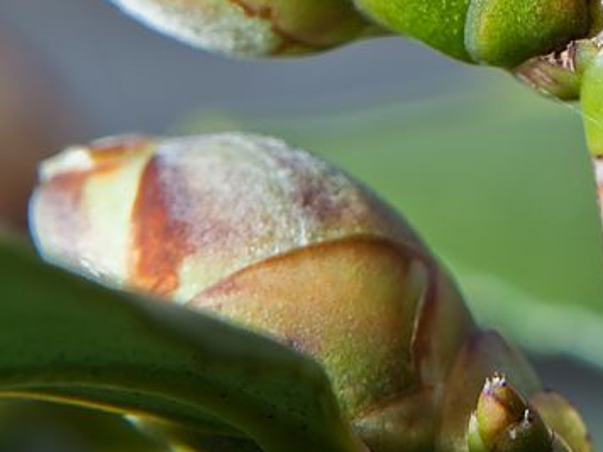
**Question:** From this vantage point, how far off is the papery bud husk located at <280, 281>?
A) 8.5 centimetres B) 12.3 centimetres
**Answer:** A)

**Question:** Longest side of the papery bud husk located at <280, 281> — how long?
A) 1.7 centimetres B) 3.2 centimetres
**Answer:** A)

